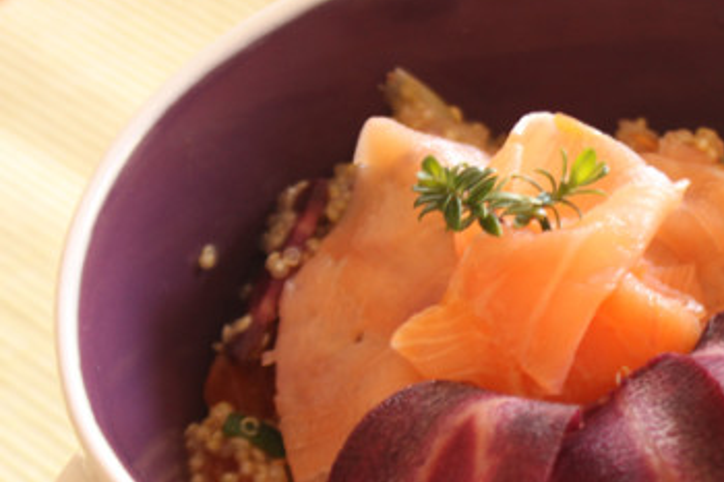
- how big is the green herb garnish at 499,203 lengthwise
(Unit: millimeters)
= 28
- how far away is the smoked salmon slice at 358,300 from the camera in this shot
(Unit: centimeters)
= 32.5
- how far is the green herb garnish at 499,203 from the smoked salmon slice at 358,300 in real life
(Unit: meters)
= 0.037
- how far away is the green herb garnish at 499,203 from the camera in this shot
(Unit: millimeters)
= 298
